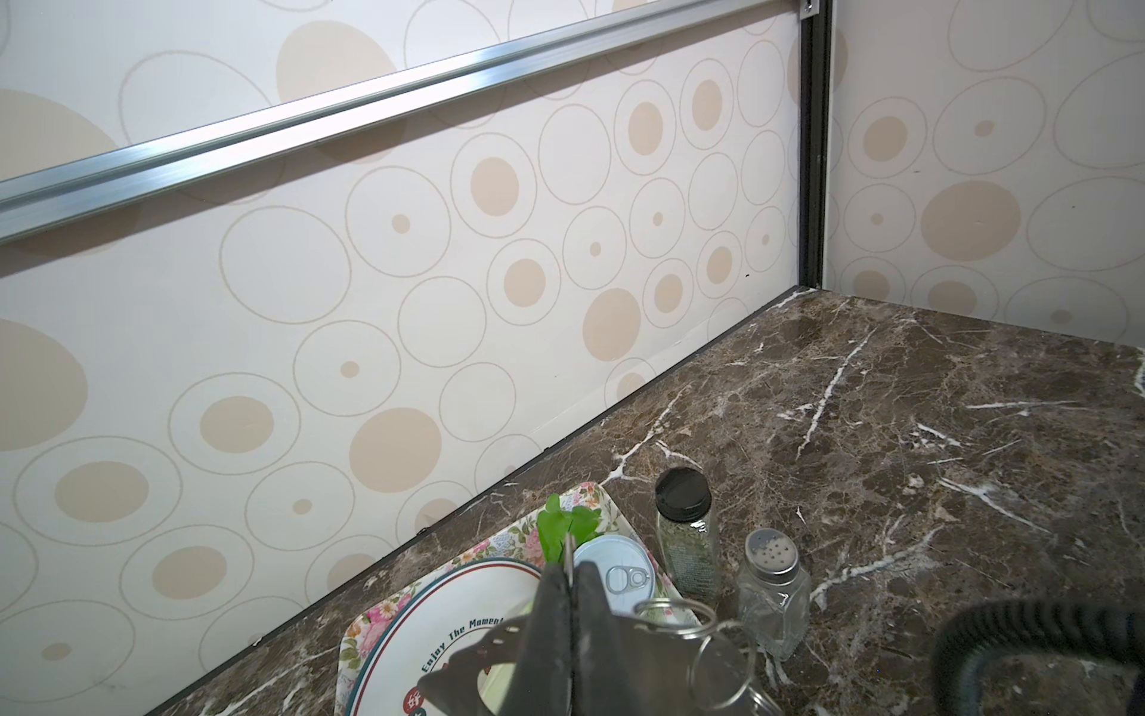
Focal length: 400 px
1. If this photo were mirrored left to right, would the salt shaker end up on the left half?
Yes.
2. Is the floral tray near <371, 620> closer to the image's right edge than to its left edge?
No.
